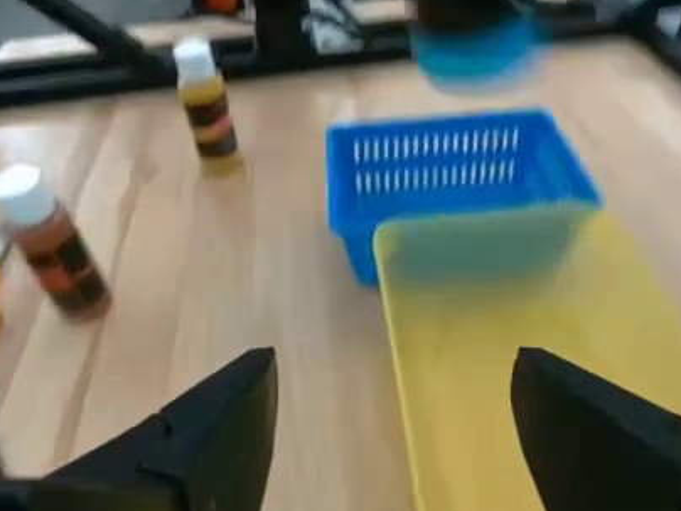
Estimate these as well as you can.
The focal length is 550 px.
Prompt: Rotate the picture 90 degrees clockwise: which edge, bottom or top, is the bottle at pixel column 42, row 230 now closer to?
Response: top

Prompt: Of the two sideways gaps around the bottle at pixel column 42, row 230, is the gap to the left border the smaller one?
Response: yes

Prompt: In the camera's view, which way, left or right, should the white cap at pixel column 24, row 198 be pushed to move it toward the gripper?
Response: right

